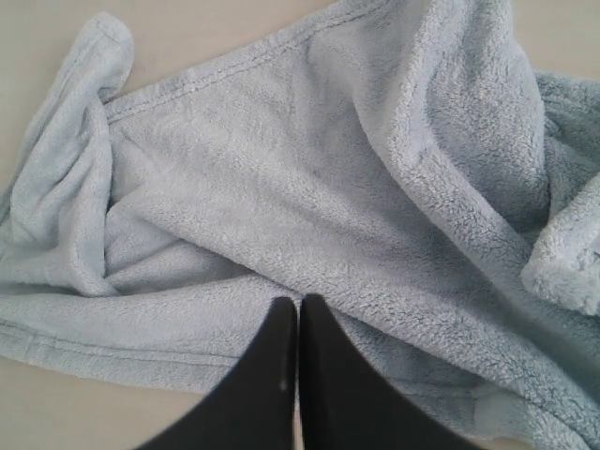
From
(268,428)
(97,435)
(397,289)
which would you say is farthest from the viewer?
(97,435)

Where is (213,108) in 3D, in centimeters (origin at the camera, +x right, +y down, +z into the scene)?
(-7.1, -8.1, 38.4)

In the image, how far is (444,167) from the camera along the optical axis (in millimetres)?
258

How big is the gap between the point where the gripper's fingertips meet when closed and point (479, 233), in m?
0.15

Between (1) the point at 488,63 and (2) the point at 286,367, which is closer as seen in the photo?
(2) the point at 286,367

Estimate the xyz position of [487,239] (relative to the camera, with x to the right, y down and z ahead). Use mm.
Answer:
(94, 17, 233)

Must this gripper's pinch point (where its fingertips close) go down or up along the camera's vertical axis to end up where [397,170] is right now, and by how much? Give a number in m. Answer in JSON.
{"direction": "up", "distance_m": 0.053}

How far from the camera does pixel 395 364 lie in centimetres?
25.7

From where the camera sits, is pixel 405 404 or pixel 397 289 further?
pixel 397 289

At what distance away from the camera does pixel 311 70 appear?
0.35 meters

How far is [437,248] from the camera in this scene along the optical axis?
0.878ft

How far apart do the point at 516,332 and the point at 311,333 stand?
17.5 centimetres

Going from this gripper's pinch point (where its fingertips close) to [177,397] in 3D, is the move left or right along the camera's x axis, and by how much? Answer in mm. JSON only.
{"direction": "left", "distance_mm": 81}

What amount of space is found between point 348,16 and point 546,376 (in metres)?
0.26

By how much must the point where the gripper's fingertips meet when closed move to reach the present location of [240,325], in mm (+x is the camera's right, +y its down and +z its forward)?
(-38, 47, 184)

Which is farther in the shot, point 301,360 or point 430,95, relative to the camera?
point 430,95

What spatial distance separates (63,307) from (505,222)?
0.33 meters

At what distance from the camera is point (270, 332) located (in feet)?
0.31

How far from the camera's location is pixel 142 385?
324mm

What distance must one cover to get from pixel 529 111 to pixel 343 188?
0.382 feet

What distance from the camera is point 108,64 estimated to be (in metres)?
0.42

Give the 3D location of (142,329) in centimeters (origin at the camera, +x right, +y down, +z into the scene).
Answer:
(-11.2, 8.9, 33.4)

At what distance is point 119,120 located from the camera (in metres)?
0.43

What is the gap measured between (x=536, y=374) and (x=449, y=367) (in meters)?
0.05

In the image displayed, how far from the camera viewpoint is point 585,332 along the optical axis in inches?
8.34

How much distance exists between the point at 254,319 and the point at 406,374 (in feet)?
0.33

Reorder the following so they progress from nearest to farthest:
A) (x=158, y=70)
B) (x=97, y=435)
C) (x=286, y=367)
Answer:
1. (x=286, y=367)
2. (x=97, y=435)
3. (x=158, y=70)
